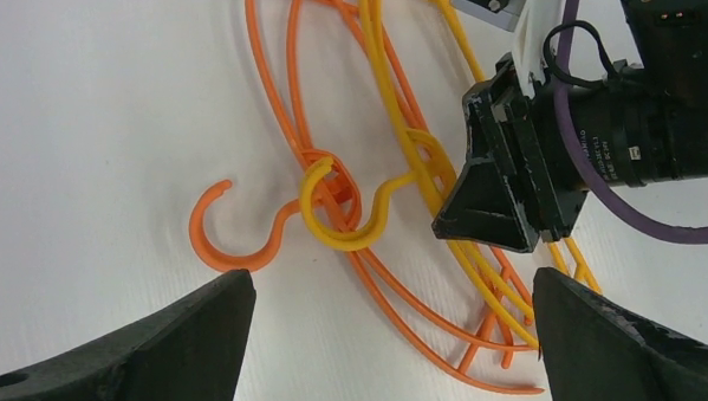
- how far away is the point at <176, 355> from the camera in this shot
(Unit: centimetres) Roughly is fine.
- 10 cm
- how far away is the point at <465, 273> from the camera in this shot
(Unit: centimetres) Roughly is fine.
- 39 cm
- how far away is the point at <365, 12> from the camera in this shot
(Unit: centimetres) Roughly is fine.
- 38 cm
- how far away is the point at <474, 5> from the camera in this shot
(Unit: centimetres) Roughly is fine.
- 25 cm
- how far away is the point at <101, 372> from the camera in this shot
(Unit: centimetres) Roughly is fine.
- 8 cm
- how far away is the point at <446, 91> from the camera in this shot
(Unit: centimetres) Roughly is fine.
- 41 cm
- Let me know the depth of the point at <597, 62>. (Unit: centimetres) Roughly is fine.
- 43 cm
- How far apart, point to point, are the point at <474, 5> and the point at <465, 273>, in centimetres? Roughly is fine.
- 21 cm
